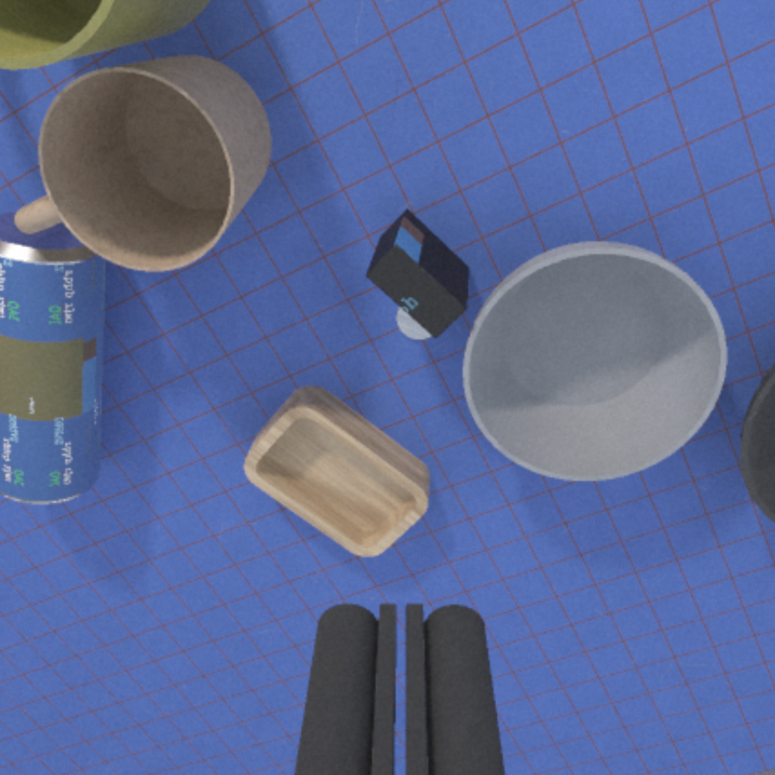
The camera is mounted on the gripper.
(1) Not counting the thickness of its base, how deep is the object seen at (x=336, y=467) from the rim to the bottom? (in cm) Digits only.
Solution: 1.8
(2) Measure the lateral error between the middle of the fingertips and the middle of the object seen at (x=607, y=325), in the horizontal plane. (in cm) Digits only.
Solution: 9.0
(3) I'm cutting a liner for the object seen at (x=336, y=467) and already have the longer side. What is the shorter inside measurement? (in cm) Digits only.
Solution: 4.5
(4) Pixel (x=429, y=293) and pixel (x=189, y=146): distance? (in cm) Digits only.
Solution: 12.8
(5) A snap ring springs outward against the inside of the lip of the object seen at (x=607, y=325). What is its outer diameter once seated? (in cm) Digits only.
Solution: 10.3
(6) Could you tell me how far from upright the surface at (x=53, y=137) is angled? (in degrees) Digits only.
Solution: 2
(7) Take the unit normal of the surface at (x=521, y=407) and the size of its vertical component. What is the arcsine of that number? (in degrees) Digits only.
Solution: 28
